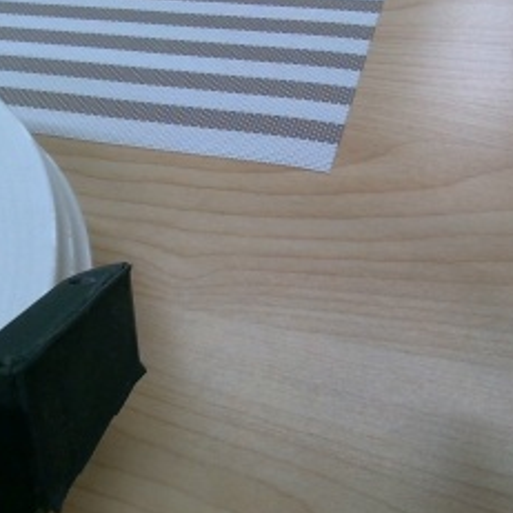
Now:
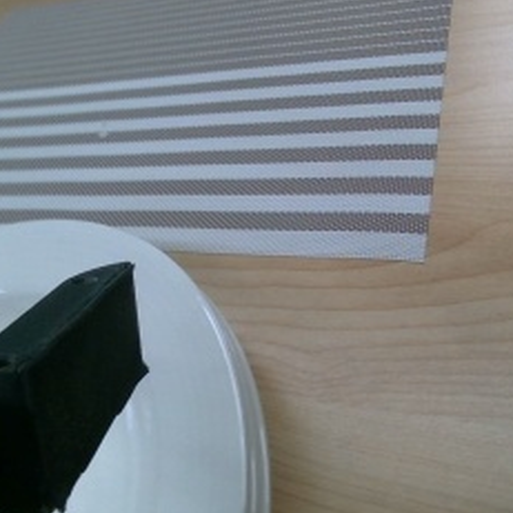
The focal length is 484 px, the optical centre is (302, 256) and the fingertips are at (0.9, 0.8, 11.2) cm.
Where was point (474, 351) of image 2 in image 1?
[367, 270]
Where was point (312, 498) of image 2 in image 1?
[156, 413]
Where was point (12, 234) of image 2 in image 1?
out of view
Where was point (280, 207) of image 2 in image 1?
[181, 101]
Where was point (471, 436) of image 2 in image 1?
[347, 357]
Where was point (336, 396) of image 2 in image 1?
[205, 304]
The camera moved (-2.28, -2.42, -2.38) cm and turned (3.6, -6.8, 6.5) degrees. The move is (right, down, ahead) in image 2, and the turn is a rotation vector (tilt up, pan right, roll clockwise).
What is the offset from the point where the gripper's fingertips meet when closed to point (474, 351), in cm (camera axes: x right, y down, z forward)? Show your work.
In image 1: (367, 270)
Lens distortion: small
With the camera's turn undone = (367, 270) rotated by (-3.6, 6.8, -6.5) degrees = (430, 290)
Parallax in y = 290 - 351 = -61 px
Pixels from centre = 290 - 256 = 34 px
Depth = (focal length * move down - pixels from centre * move ahead) / parallax = (484 * (-2.42) - 34 * (-2.38)) / (-61) = (-1171.28 - (-80.92)) / (-61) = -1090.36 / (-61) = 17.9 cm
Right of the camera = (x - centre x) * depth / focal length = (474 - 302) * 17.9 / 484 = 6.4 cm
Down from the camera = (y - centre y) * depth / focal length = (351 - 256) * 17.9 / 484 = 3.5 cm
Offset = (right, down, depth) - fingertips = (6.4, 3.5, 17.9) - (0.9, 0.8, 11.2) = (5.5, 2.7, 6.7) cm
Between the fingers? no
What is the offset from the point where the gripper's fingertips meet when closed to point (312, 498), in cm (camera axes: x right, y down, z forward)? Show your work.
In image 1: (156, 413)
Lens distortion: small
With the camera's turn undone = (156, 413) rotated by (-3.6, 6.8, -6.5) degrees = (234, 455)
Parallax in x = 234 - 312 = -78 px
Pixels from centre = 234 - 302 = -68 px
Depth = (focal length * move right - pixels from centre * move ahead) / parallax = (484 * (-2.28) - (-68) * (-2.38)) / (-78) = (-1103.52 - 161.84) / (-78) = -1265.36 / (-78) = 16.2 cm
Right of the camera = (x - centre x) * depth / focal length = (312 - 302) * 16.2 / 484 = 0.3 cm
Down from the camera = (y - centre y) * depth / focal length = (498 - 256) * 16.2 / 484 = 8.1 cm
Offset = (right, down, depth) - fingertips = (0.3, 8.1, 16.2) - (0.9, 0.8, 11.2) = (-0.6, 7.3, 5.0) cm
Between the fingers? no
